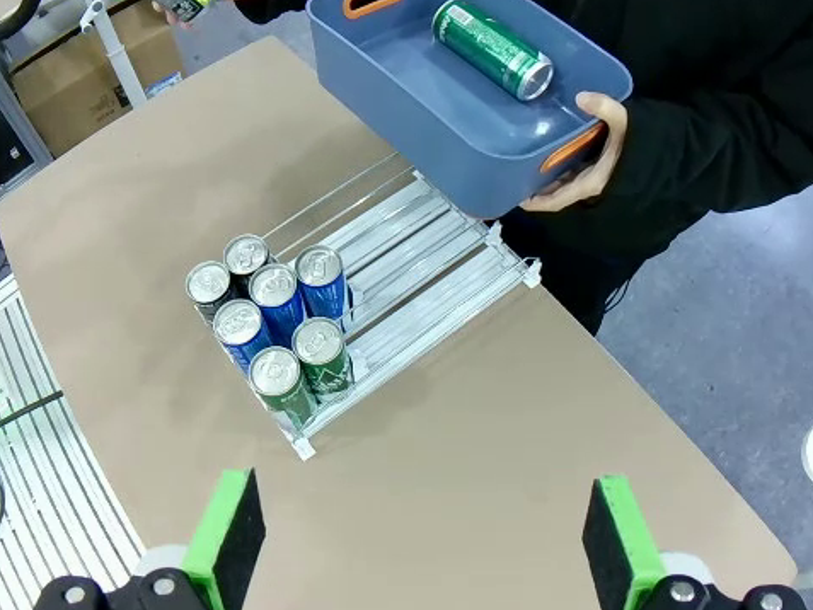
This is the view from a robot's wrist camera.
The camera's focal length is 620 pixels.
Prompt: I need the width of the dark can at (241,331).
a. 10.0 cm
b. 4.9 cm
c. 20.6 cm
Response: b

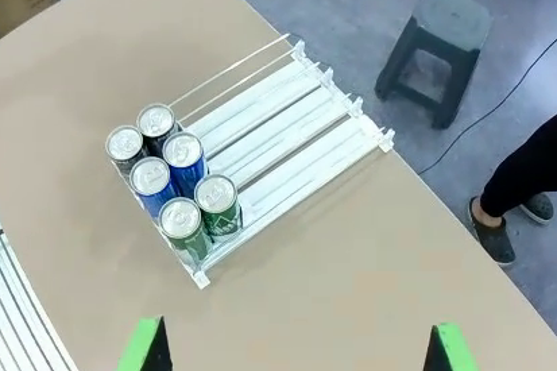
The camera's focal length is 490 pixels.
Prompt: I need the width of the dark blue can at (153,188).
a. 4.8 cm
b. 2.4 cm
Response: a

